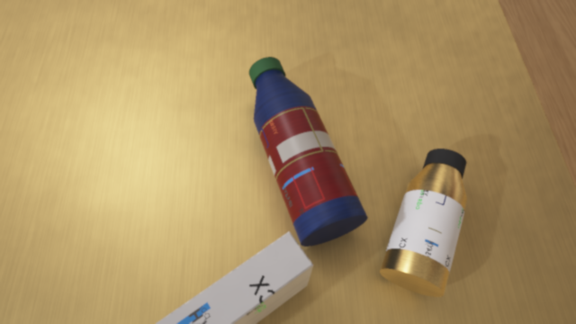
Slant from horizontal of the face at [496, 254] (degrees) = 0
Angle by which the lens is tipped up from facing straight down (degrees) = 26
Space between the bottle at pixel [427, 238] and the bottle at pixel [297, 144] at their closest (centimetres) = 2.0
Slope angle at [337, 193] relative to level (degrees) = 17
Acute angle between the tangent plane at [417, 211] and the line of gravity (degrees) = 53
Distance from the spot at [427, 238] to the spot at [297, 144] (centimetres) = 11.0
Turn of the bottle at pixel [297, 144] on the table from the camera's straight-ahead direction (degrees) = 20
